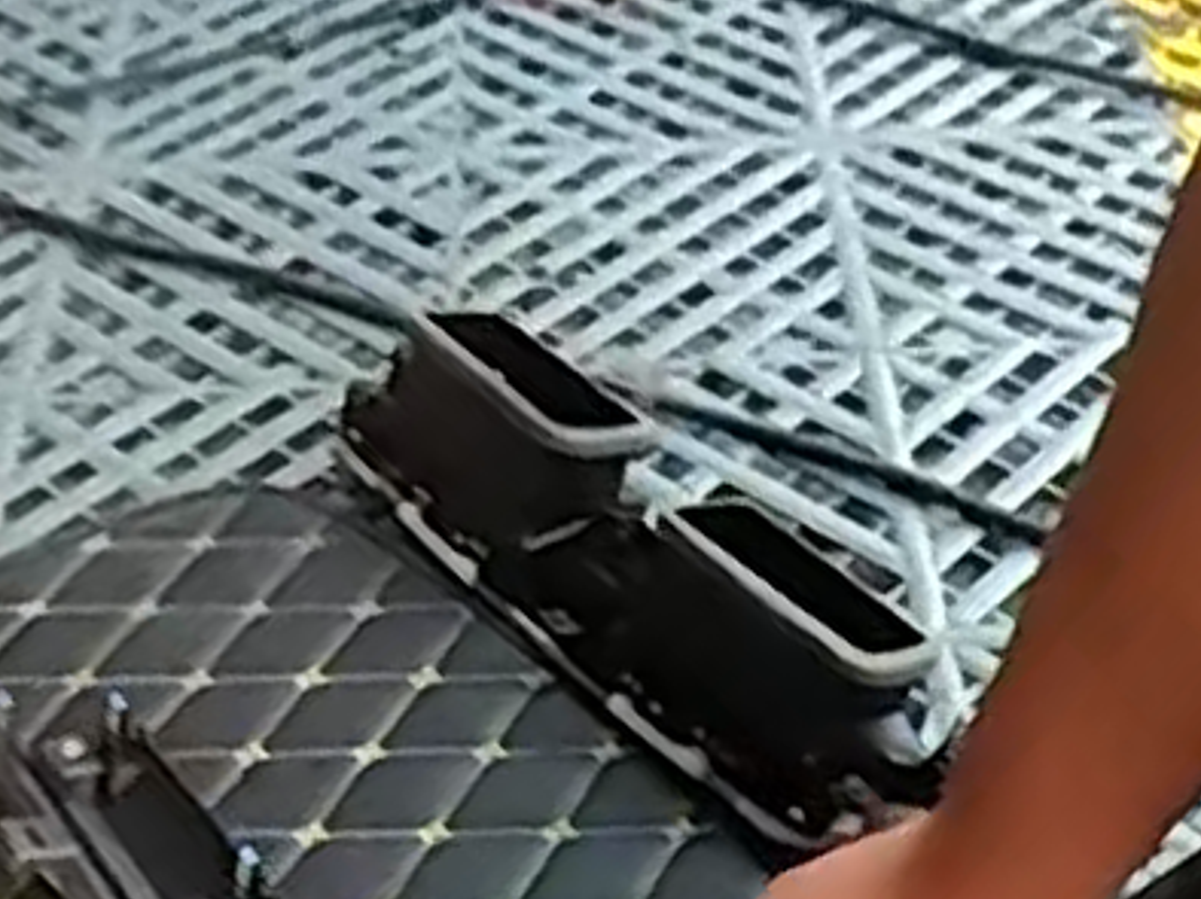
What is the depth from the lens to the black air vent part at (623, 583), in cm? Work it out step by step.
Edge pixels: (394, 350), (929, 805)
Physical size across the view ~ 27.3 cm
Size in pixels = sqrt((929 - 394)**2 + (805 - 350)**2) = 702 px
Focal length ~ 1980 px
Depth = focal length * physical size / size in pixels = 1980 * 27.3 / 702 = 77.0 cm
